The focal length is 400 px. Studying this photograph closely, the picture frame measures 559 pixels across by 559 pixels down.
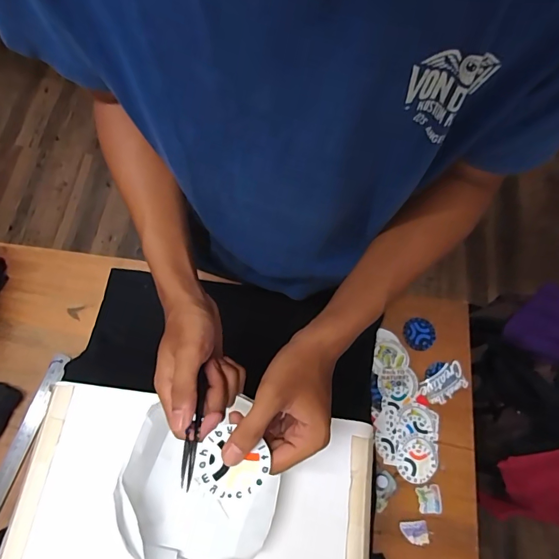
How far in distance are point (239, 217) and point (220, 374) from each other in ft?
0.52

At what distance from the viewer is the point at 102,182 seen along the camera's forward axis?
5.570 ft

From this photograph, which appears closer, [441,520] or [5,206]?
[441,520]

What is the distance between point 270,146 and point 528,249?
162.8 centimetres

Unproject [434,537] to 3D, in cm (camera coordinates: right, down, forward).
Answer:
(23.2, 38.5, 60.4)

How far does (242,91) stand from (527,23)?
173mm

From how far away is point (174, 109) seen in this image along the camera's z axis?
1.058ft

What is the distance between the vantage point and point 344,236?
421 millimetres

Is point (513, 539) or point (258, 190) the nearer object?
point (258, 190)

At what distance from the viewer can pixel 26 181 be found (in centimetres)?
168.9

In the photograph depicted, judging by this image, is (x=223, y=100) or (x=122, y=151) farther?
(x=122, y=151)

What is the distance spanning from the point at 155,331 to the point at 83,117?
1.53 metres

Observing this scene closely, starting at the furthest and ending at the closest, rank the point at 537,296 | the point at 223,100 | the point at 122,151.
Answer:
the point at 537,296
the point at 122,151
the point at 223,100

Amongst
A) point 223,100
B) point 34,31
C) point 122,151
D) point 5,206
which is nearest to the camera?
point 223,100

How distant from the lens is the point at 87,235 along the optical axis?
5.274ft

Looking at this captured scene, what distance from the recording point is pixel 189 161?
1.215 ft

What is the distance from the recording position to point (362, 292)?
38.6 cm

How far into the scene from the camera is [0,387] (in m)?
0.63

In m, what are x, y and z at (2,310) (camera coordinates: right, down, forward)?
(-0.471, 0.053, 0.687)

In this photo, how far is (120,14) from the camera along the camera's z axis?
26.6 cm

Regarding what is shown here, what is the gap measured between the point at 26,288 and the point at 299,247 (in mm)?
540

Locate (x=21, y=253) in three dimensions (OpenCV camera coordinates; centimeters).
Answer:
(-47.2, -4.7, 73.9)

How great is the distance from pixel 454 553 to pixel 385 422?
201 mm
